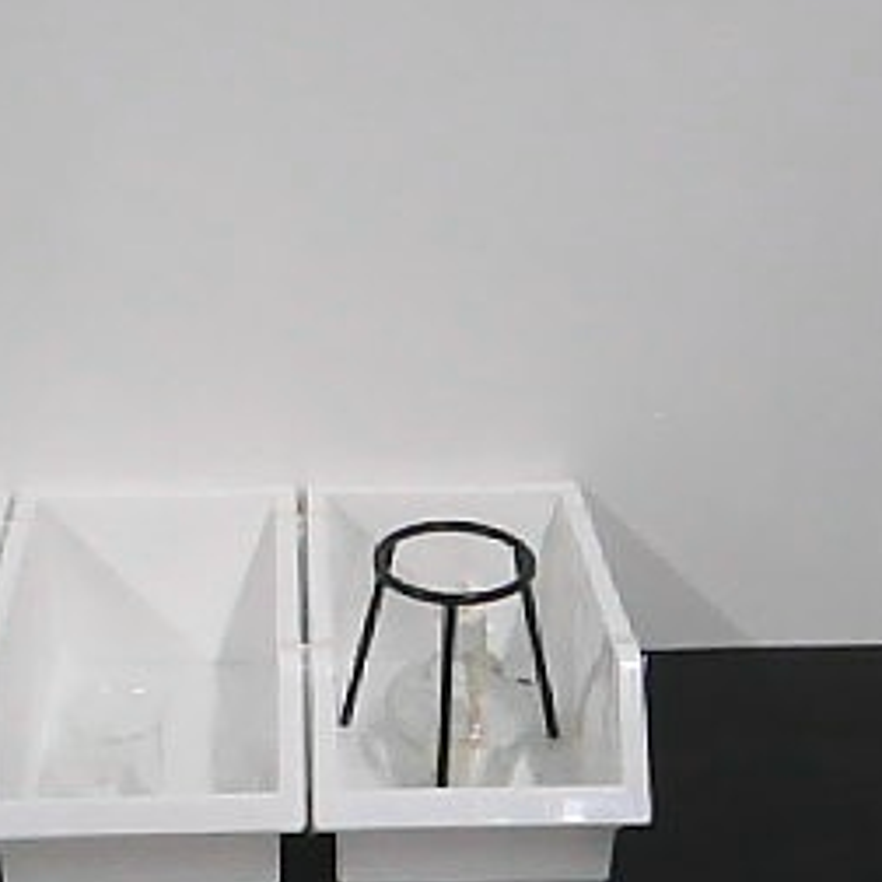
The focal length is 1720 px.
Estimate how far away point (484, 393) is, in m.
0.947
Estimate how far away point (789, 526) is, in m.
0.981
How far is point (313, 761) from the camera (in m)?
0.785
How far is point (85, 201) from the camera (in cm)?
88.9
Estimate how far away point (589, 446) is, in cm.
96.1
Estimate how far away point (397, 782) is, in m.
0.899
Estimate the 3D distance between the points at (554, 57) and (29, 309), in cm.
30.3
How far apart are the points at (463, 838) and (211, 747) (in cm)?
18.5
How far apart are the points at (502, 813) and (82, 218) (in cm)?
37.2
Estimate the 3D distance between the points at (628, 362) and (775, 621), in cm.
18.7
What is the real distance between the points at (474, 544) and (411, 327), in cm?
13.0
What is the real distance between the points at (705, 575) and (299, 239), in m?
0.304
